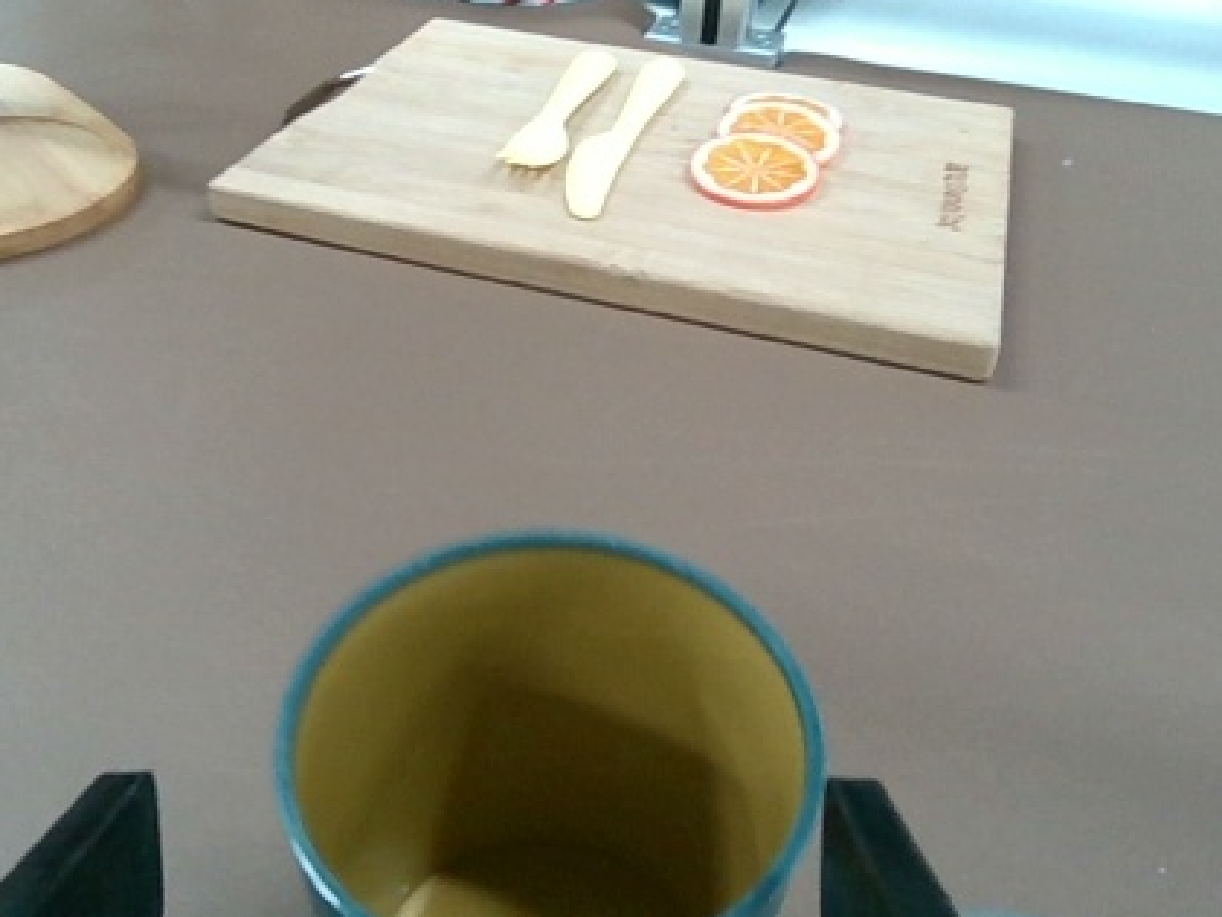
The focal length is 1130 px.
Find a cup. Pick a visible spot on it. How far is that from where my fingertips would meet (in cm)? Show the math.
Where the fingertips would meet: pixel (490, 840), depth ≈ 16.4 cm
Cup: pixel (547, 750), depth ≈ 23.2 cm
Ahead = object depth - fingertip depth = 23.2 - 16.4 = 6.8 cm
Right of the fingertips ≈ 0.7 cm
Down from the fingertips ≈ 0.7 cm
Total distance = √(ahead² + right² + down²) = √(6.8² + 0.7² + 0.7²) = 6.9 cm
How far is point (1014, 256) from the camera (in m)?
0.487
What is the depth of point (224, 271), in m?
0.455
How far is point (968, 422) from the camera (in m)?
0.390
